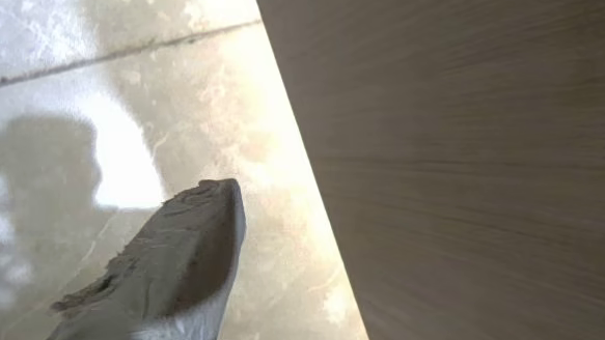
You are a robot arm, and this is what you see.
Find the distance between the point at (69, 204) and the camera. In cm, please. Around 50.2 centimetres
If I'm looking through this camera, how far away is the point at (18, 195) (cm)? Around 49.5 centimetres
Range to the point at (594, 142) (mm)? Around 131 millimetres
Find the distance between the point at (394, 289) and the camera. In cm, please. Around 25.9 centimetres
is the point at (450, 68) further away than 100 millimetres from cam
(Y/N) Y
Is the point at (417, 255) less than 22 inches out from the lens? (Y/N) Y
